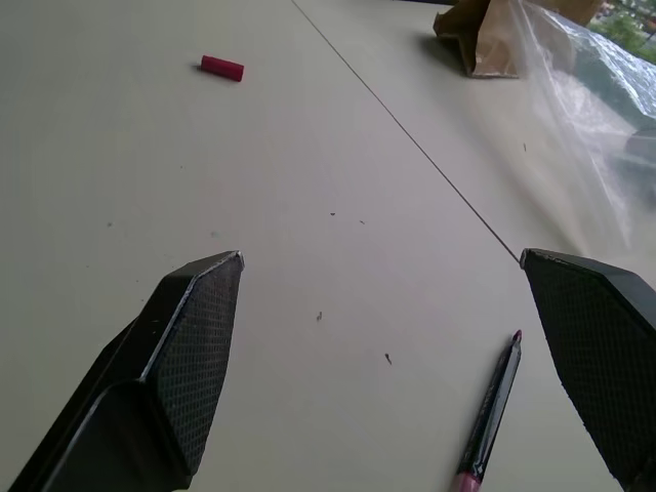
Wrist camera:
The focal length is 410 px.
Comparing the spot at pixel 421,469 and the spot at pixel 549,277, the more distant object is the spot at pixel 421,469.
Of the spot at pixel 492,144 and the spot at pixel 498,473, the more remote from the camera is the spot at pixel 492,144.
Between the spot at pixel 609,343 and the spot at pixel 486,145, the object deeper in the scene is the spot at pixel 486,145.
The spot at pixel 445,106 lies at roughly 409 millimeters from the camera.
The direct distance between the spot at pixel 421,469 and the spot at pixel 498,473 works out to 40 millimeters.
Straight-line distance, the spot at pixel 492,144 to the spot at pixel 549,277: 340 millimeters.
